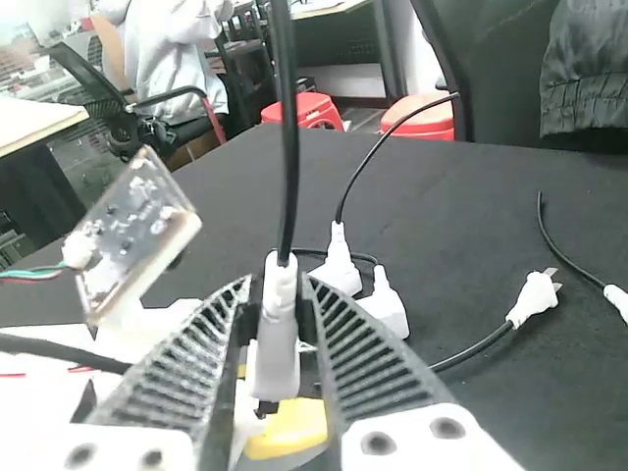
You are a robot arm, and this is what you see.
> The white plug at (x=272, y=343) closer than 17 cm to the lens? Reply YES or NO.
YES
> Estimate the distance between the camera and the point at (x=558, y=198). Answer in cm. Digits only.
39.0
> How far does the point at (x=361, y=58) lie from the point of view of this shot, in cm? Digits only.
226.2
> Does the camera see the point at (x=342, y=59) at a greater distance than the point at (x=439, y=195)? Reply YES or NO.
YES
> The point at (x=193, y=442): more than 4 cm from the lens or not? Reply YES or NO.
YES
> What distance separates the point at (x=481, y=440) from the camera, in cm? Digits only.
7.5
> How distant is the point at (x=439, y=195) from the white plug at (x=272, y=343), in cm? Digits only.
35.8
